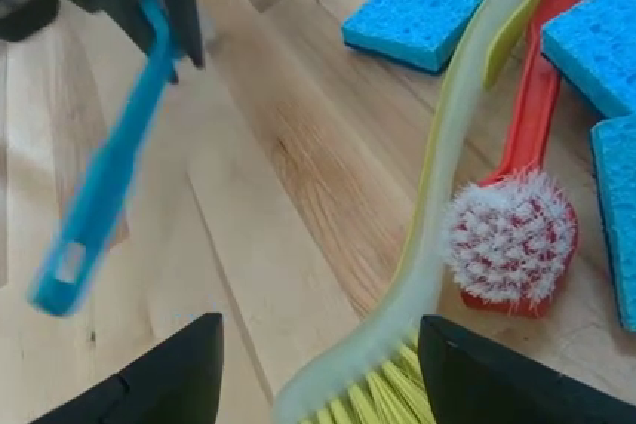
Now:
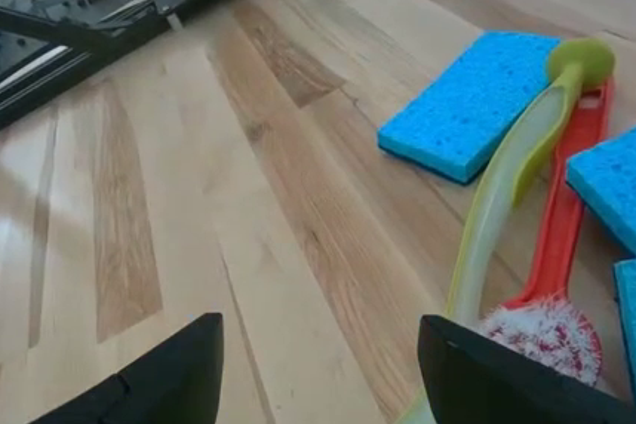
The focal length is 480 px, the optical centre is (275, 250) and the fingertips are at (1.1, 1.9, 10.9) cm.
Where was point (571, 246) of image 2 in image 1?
[547, 117]
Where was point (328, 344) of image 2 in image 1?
[300, 253]
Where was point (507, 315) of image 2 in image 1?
[478, 191]
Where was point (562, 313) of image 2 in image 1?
[536, 184]
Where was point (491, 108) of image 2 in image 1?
out of view
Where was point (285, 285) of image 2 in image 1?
[253, 198]
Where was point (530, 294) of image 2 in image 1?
[503, 170]
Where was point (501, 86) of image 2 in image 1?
out of view
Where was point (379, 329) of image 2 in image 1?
[350, 230]
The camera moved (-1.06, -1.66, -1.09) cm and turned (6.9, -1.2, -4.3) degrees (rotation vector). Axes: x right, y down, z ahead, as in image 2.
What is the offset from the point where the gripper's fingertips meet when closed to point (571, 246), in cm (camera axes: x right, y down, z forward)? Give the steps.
In image 1: (547, 117)
Lens distortion: small
Without the rotation = (547, 117) rotated by (-6.9, 1.2, 4.3) degrees = (561, 197)
Parallax in y = 197 - 246 = -49 px
Pixels from centre = 197 - 250 = -53 px
Depth = (focal length * move down - pixels from centre * move ahead) / parallax = (480 * (-1.66) - (-53) * (-1.09)) / (-49) = (-796.8 - 57.77) / (-49) = -854.57 / (-49) = 17.4 cm
Right of the camera: about 10.9 cm
Down from the camera: about -0.1 cm
Offset = (right, down, depth) - fingertips = (10.9, -0.1, 17.4) - (1.1, 1.9, 10.9) = (9.8, -2.0, 6.5) cm
Between the fingers? no
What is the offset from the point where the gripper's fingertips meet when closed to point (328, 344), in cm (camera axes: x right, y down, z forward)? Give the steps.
In image 1: (300, 253)
Lens distortion: small
Without the rotation = (300, 253) rotated by (-6.9, 1.2, 4.3) degrees = (308, 313)
Parallax in y = 313 - 344 = -31 px
Pixels from centre = 313 - 250 = 63 px
Depth = (focal length * move down - pixels from centre * move ahead) / parallax = (480 * (-1.66) - 63 * (-1.09)) / (-31) = (-796.8 - (-68.67)) / (-31) = -728.13 / (-31) = 23.5 cm
Right of the camera = (x - centre x) * depth / focal length = (328 - 275) * 23.5 / 480 = 2.6 cm
Down from the camera = (y - centre y) * depth / focal length = (344 - 250) * 23.5 / 480 = 4.6 cm
Offset = (right, down, depth) - fingertips = (2.6, 4.6, 23.5) - (1.1, 1.9, 10.9) = (1.5, 2.7, 12.6) cm
Between the fingers? no
